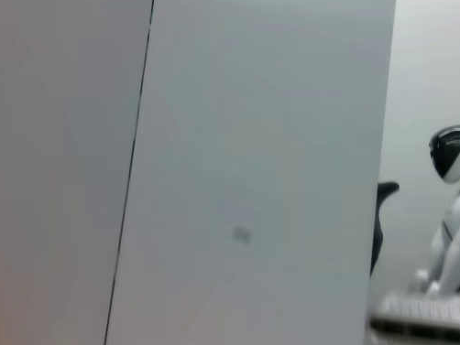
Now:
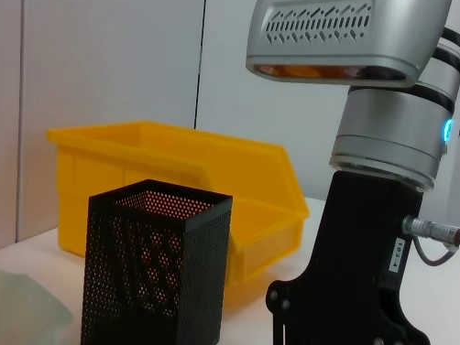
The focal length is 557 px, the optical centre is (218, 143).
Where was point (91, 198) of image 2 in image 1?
out of view
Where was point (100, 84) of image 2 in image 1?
[15, 318]
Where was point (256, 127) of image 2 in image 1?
[170, 337]
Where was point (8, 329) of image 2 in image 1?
out of view
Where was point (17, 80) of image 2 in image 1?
out of view
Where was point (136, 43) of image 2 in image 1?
[56, 265]
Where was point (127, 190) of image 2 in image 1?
out of view
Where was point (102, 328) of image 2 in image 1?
out of view
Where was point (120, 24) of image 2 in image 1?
[42, 251]
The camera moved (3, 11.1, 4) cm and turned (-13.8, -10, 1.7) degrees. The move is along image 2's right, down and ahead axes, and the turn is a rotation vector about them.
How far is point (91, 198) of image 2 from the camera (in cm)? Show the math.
Same point in image 1: out of view, so can't triangulate
Depth ≈ 35.6 cm
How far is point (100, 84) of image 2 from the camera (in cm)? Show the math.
Same point in image 1: (15, 318)
Lens distortion: small
Corrected for the turn = (15, 318) rotated by (13.8, 10, -1.7) degrees = (129, 178)
Shift in y = 178 - 84 = 94 px
Pixels from centre = 178 - 143 = 35 px
Depth = (focal length · move down - pixels from centre · move ahead) / shift = (557 · 11.1 - 35 · 4) / 94 = (6182.7 - 140) / 94 = 6042.7 / 94 = 64.3 cm
